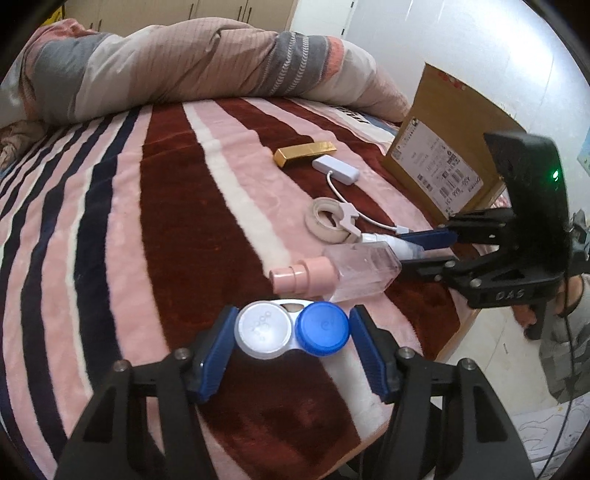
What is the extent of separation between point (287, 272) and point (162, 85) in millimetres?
522

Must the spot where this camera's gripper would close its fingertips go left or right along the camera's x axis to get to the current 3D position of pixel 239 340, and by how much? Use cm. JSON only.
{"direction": "left", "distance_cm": 2.6}

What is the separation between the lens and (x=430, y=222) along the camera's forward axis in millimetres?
240

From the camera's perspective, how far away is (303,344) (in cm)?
10.8

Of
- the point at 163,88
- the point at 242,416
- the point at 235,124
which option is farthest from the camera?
the point at 163,88

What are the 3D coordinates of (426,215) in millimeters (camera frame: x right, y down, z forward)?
(166, -42, 246)

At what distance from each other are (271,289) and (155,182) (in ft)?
0.503

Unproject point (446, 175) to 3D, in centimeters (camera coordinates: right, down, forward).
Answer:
(18.9, -9.2, 22.3)

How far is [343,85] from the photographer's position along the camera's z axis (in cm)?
50.0

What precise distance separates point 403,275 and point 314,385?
0.348 ft

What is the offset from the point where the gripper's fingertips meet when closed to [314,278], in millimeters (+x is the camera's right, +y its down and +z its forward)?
(12, -18, 0)

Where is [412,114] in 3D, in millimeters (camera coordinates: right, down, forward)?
(158, -180, 232)

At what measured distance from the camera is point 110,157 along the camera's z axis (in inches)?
7.87

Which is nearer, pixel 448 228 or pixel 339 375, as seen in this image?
pixel 339 375

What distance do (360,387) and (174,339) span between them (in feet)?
0.366

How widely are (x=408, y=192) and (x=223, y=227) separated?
0.241 meters

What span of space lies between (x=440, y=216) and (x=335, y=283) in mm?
212

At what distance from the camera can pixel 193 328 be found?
11.1 cm

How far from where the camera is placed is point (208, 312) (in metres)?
0.119

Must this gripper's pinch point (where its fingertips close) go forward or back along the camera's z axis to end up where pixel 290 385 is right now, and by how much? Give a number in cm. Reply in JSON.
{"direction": "back", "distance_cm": 2.5}

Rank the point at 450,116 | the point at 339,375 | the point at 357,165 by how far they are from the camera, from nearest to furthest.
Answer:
1. the point at 339,375
2. the point at 450,116
3. the point at 357,165

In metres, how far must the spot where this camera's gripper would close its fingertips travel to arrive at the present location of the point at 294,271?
0.022

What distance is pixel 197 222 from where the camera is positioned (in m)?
0.161

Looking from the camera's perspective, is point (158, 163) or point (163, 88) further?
point (163, 88)

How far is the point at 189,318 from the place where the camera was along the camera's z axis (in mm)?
114

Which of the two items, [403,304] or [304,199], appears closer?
[403,304]

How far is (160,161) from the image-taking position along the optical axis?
0.203 m
